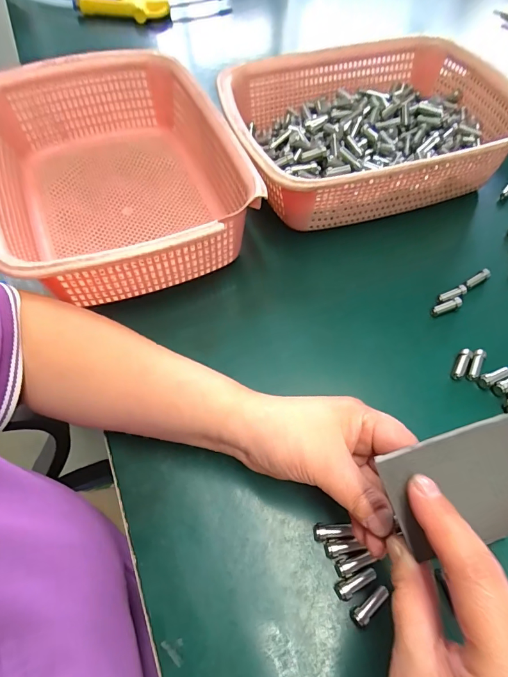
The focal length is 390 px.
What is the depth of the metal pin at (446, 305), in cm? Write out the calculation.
Edge pixels: (430, 314), (462, 300)
True size: about 3.1 cm
Apparent size = sqrt((462 - 430)^2 + (314 - 300)^2) = 35 px
Distance from the camera = focal length * true size / apparent size = 390 * 3.1 / 35 = 34.5 cm
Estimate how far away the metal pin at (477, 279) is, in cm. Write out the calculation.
Edge pixels: (466, 287), (490, 271)
True size: about 2.7 cm
Apparent size = sqrt((490 - 466)^2 + (287 - 271)^2) = 29 px
Distance from the camera = focal length * true size / apparent size = 390 * 2.7 / 29 = 36.3 cm
